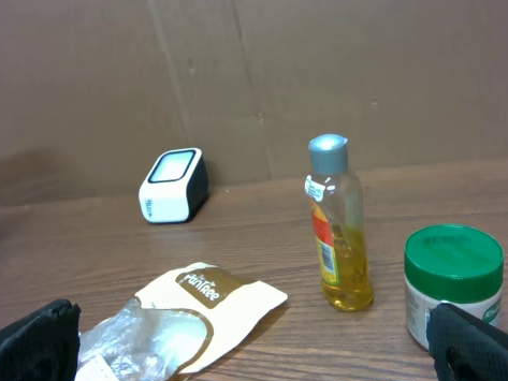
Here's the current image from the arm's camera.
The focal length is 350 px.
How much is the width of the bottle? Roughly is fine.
A grasp on the bottle requires a jaw opening of about 4 cm.

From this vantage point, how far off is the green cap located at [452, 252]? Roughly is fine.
The green cap located at [452, 252] is at a depth of 25 cm.

